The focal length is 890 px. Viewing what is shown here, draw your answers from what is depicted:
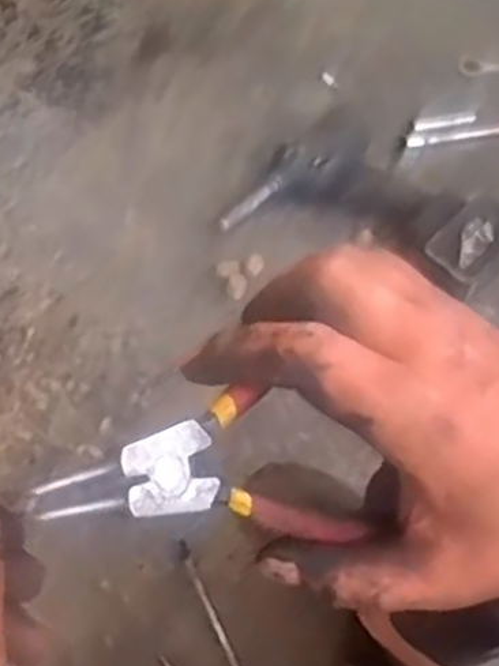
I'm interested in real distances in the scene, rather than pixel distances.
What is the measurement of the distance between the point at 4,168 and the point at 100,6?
0.950 feet

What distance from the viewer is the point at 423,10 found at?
1452mm

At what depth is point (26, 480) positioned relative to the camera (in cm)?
82.2

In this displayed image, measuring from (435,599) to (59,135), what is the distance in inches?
33.64

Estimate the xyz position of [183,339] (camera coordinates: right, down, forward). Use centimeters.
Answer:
(-6.8, 0.7, 90.5)

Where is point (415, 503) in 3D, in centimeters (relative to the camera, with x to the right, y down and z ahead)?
(5.7, 5.9, 31.3)

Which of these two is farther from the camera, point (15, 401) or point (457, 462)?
point (15, 401)

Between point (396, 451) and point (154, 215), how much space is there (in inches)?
29.66

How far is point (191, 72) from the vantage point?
1104 mm

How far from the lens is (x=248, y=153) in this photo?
3.425 ft

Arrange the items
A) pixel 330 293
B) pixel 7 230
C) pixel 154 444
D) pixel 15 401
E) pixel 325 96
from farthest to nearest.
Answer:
pixel 325 96 > pixel 7 230 > pixel 15 401 > pixel 330 293 > pixel 154 444

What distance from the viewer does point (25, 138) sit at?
3.386ft

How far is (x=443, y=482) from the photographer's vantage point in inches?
11.53

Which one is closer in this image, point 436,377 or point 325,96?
point 436,377

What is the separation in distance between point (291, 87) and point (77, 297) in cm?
38.0

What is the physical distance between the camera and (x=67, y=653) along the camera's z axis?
2.441 ft

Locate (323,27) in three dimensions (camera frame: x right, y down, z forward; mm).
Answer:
(91, -380, 1107)

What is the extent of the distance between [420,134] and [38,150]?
447 mm

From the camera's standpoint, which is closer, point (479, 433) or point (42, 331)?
point (479, 433)

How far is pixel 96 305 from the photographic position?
0.930 meters

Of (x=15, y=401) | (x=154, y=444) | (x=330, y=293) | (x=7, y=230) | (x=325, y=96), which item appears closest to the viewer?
(x=154, y=444)

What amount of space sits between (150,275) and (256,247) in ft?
0.406

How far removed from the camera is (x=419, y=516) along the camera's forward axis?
311 millimetres
